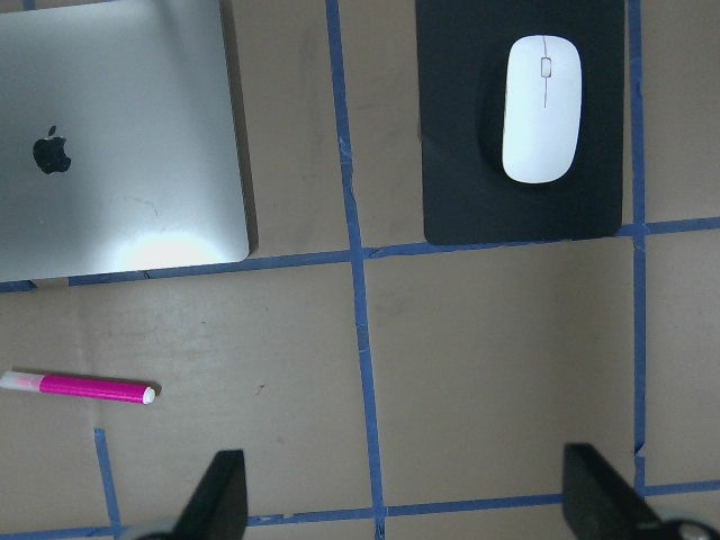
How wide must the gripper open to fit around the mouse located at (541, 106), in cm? 6.0
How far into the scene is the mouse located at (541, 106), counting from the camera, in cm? 40.1
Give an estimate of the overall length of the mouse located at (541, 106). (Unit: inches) 4.4
